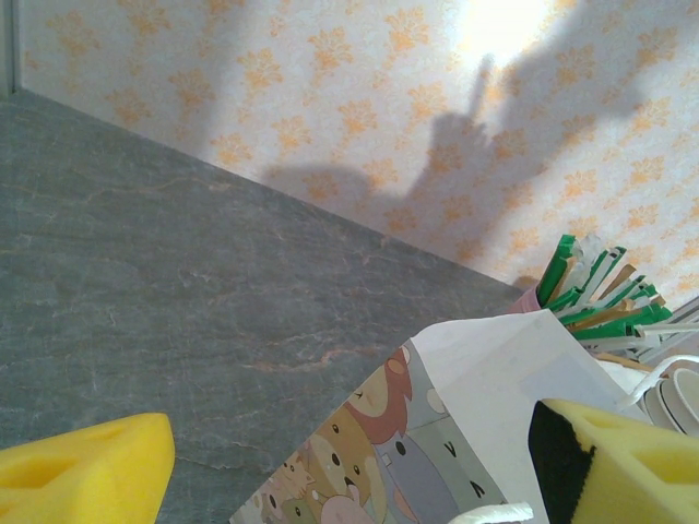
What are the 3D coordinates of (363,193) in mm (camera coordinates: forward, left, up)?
(673, -30, 109)

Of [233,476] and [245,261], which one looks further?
[245,261]

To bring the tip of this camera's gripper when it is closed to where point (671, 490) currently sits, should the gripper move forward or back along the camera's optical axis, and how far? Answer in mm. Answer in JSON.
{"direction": "back", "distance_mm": 37}

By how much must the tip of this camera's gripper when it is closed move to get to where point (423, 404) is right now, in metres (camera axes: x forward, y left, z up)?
(0.073, -0.029, -0.020)

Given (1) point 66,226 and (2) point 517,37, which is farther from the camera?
(2) point 517,37

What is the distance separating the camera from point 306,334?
50.2 centimetres

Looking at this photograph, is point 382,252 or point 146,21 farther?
point 382,252

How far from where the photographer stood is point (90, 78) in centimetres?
55.1

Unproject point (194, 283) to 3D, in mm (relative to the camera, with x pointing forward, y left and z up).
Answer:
(478, 166, -22)

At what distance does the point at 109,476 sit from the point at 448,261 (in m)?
0.73

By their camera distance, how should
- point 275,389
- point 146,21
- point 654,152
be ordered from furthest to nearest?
1. point 654,152
2. point 146,21
3. point 275,389

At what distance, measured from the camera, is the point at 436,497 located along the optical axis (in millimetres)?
167

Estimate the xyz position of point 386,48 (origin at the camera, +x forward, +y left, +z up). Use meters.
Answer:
(0.530, -0.052, 0.267)

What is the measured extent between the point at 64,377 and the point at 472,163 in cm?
56.5

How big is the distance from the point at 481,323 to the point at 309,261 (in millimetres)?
404

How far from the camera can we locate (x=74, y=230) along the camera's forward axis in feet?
1.48

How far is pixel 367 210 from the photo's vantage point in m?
0.69

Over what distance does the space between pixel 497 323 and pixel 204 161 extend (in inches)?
21.17

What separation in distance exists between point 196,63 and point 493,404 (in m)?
0.54

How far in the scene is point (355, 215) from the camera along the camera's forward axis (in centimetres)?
70.1

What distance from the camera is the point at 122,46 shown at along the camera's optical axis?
52.6 cm

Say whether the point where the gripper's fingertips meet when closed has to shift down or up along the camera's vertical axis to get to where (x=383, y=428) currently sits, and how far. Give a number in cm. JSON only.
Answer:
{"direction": "down", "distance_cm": 3.8}

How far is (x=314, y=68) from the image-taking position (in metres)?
0.55

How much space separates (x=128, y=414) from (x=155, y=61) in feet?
1.40

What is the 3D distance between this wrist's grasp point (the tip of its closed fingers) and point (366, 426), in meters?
0.11

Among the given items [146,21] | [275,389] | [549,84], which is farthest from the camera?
[549,84]

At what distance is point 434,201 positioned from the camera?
684 millimetres
